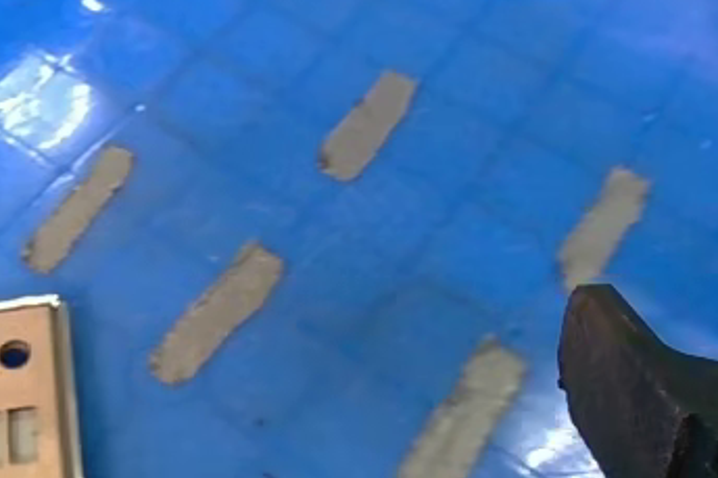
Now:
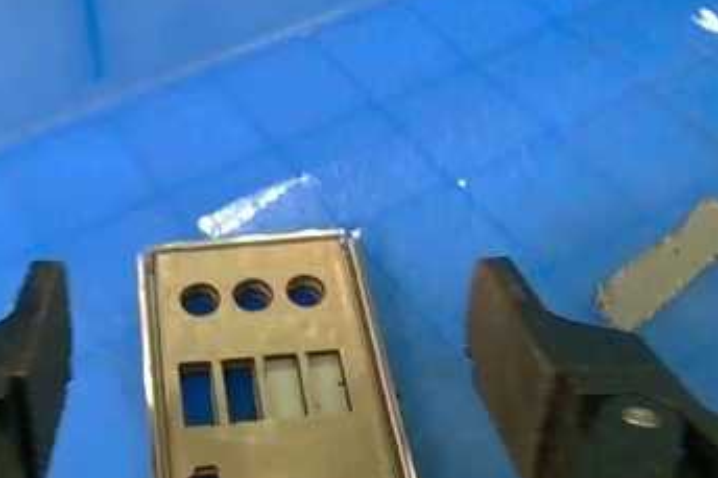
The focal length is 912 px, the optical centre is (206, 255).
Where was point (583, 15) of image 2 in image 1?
[11, 13]
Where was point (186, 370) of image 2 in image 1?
moved
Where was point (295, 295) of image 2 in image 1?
moved
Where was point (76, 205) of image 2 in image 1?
out of view
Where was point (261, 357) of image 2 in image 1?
moved
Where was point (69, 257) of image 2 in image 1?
out of view
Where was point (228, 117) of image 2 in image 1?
out of view
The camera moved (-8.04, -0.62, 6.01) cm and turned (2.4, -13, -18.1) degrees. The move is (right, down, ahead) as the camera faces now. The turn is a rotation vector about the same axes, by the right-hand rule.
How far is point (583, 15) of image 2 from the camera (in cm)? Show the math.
In image 1: (11, 13)
Lens distortion: small
Corrected for the turn = (11, 13) rotated by (-2.4, 13, 18.1) degrees = (295, 41)
Disparity in x = 295 - 583 = -288 px
Pixels from centre = 295 - 206 = 89 px
Depth = (focal length × move right - pixels from centre × move ahead) / disparity = (912 × (-8.04) - 89 × 6.01) / (-288) = (-7332.48 - 534.89) / (-288) = -7867.37 / (-288) = 27.3 cm
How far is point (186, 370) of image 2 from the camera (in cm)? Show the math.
In image 1: it moved, so can't triangulate
Estimated depth ≈ 19.4 cm
